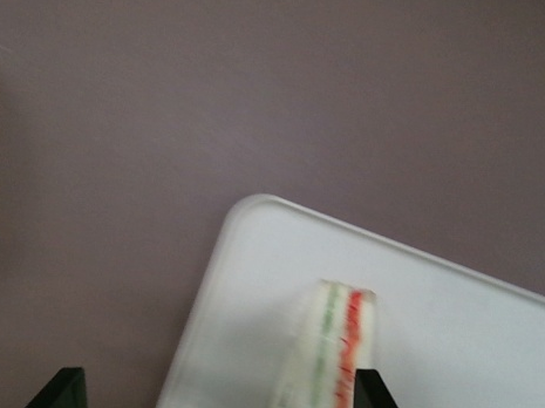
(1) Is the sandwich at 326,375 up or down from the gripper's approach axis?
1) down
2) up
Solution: 1)
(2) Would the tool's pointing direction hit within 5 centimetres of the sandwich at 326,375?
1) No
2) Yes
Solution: 1)
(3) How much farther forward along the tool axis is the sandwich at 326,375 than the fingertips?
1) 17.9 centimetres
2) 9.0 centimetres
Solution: 1)
